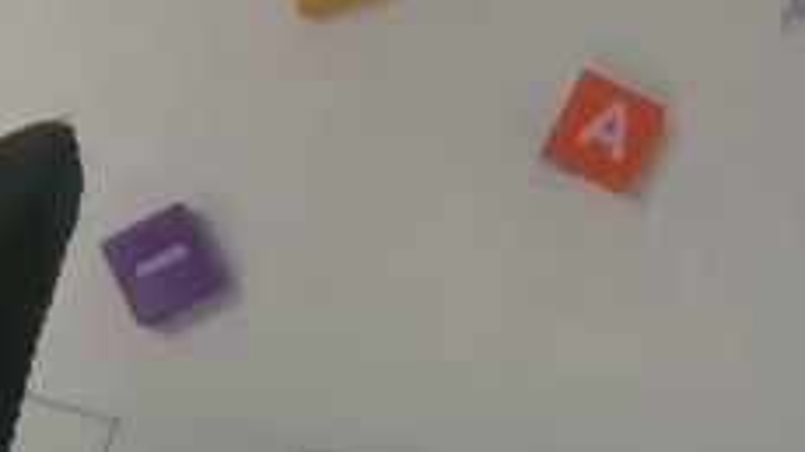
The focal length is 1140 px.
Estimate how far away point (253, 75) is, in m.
0.386
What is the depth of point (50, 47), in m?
0.388
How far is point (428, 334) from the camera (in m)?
0.371
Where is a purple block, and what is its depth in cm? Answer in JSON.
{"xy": [162, 264], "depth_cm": 35.9}
